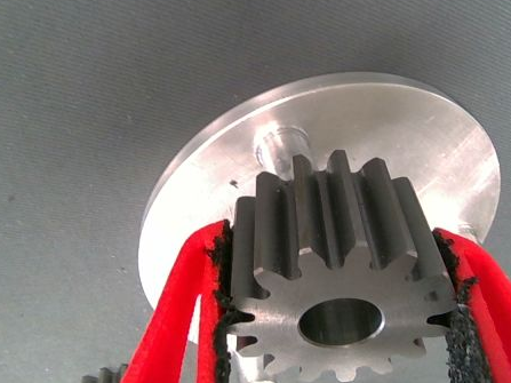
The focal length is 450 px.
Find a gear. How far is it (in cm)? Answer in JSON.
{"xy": [341, 280], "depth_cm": 7.5}
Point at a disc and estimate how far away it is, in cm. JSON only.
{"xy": [393, 118], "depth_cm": 13.3}
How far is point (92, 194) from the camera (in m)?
0.134
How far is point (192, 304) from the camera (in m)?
0.072
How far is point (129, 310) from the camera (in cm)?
16.5
